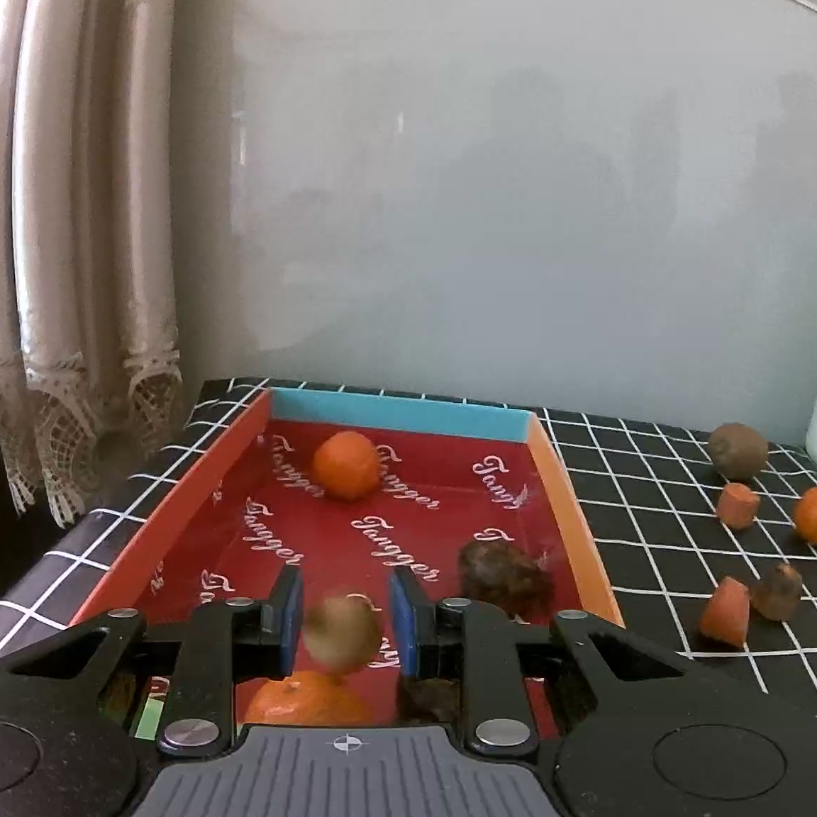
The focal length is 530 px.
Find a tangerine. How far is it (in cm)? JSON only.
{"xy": [346, 462], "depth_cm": 30.2}
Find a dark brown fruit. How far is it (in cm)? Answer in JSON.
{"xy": [740, 449], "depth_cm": 34.3}
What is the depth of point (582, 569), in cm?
18.7
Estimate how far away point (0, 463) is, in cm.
54.3
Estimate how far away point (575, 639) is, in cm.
8.4
